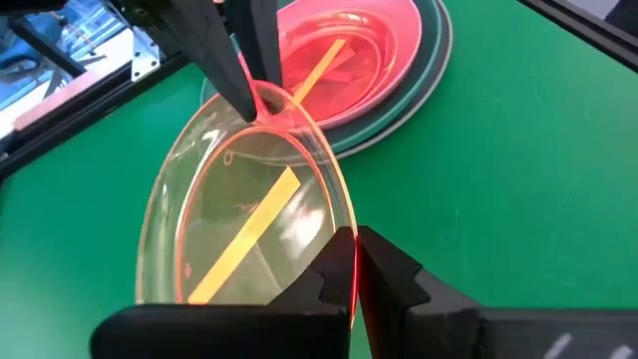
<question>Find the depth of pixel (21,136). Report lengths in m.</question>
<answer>Approximately 0.513 m.</answer>
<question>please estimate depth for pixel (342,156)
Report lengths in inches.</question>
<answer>10.9 in.</answer>
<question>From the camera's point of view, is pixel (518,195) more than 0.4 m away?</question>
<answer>No.</answer>
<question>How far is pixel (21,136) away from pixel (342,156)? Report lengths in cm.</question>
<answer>They're about 55.5 cm apart.</answer>
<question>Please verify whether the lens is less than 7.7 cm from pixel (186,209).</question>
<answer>No.</answer>
